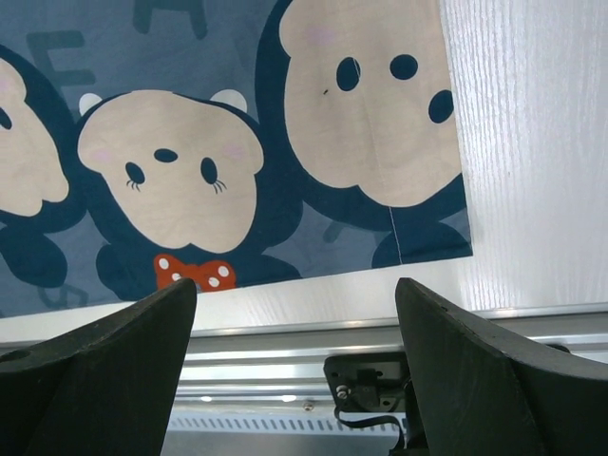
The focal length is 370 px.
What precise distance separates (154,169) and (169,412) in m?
0.20

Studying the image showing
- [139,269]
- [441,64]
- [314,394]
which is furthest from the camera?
[314,394]

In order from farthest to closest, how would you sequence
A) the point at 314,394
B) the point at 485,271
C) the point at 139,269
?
the point at 314,394 > the point at 139,269 > the point at 485,271

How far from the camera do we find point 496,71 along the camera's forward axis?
0.664ft

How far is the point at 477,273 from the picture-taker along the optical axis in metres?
0.27

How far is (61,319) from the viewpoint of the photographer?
1.277ft

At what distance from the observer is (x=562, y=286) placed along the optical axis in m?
0.26

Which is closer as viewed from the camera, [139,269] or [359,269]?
[359,269]

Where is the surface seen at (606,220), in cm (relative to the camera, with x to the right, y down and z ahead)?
(19.2, -0.6, 23.3)

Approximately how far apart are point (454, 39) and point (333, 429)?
1.231 ft

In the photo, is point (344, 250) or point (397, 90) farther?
point (344, 250)

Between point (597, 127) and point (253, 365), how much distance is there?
1.079ft

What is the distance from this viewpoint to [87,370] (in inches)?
2.87

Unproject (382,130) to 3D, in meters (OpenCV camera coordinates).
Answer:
(0.048, -0.062, 0.229)

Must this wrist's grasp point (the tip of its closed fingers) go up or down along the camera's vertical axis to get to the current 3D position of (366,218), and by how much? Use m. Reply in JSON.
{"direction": "up", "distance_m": 0.029}

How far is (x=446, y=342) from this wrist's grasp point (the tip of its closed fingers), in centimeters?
6.6

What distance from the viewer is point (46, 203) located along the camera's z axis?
0.31 meters

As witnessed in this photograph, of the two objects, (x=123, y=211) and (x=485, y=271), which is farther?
(x=123, y=211)

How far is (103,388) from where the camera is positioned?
0.258 feet

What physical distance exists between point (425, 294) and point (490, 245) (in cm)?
16.3

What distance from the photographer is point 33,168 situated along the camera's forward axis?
0.953 feet

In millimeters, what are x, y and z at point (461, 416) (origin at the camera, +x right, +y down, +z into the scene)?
(38, 45, 90)

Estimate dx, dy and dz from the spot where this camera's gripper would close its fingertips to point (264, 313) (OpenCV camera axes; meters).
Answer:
(-0.031, 0.052, 0.180)

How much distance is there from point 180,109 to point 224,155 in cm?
4.1

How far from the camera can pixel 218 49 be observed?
22.2cm

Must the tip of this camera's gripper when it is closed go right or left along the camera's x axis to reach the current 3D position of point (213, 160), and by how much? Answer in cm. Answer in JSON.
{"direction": "left", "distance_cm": 6.0}

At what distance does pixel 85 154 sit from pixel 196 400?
0.938ft
